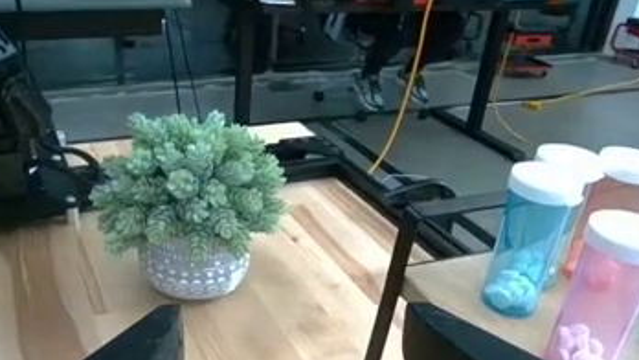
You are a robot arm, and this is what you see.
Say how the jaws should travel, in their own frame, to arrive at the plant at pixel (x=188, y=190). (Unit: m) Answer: left by 0.053 m; down by 0.068 m; forward by 0.302 m
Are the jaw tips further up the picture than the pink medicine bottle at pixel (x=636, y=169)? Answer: no
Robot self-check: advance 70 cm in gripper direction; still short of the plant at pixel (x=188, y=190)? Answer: no
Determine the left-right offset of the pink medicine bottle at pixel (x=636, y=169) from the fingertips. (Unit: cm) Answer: right by 15.1 cm
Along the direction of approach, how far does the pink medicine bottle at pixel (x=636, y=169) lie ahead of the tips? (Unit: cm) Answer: about 14.3 cm
